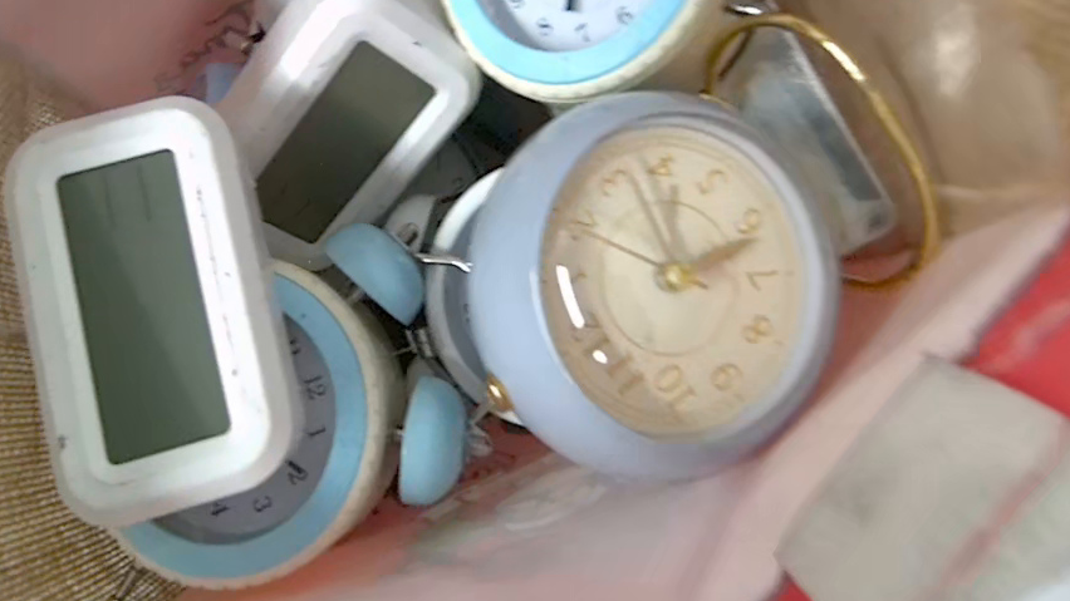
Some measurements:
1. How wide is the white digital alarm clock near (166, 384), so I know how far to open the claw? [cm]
5.5 centimeters
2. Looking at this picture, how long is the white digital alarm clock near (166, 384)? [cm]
8.7 centimeters
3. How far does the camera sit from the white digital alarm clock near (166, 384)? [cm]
19.4 centimeters
